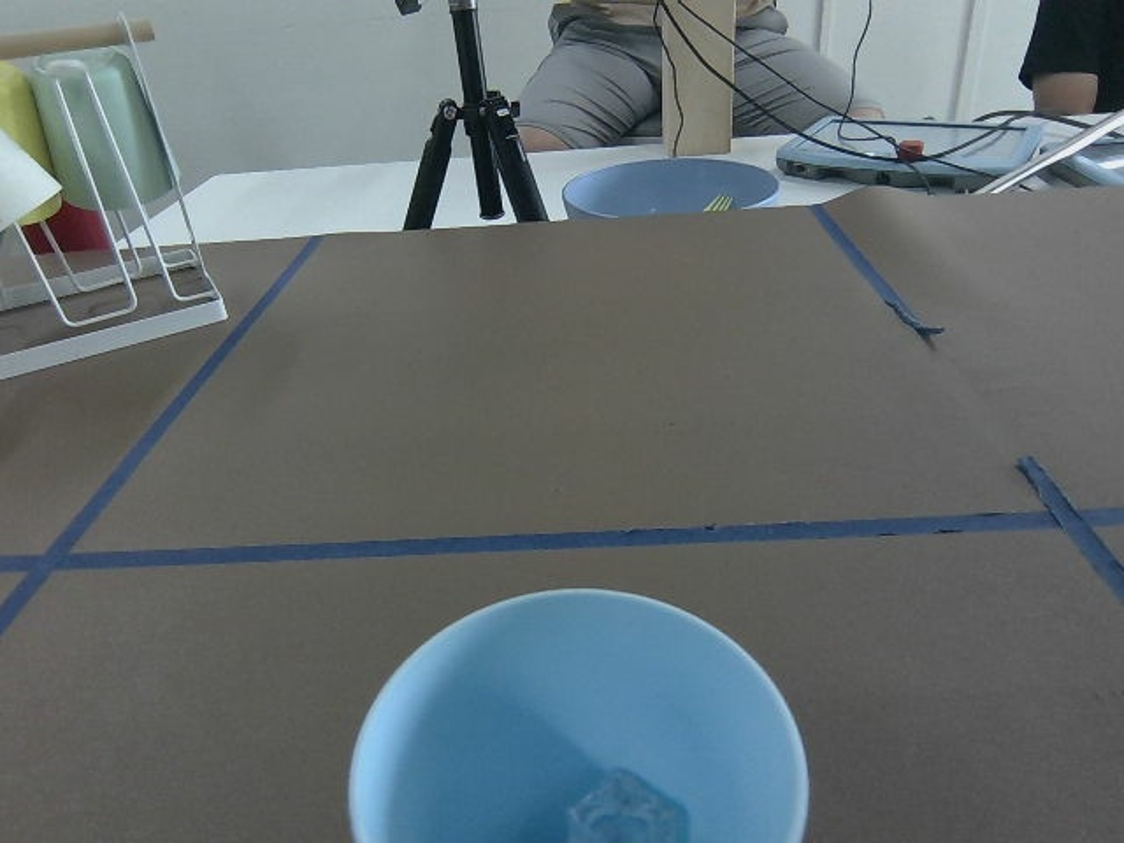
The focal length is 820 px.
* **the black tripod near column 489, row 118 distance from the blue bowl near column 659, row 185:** 0.214 m
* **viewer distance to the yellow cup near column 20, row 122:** 0.484 m
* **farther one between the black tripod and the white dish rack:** the black tripod
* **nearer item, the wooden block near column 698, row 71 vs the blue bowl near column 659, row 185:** the blue bowl
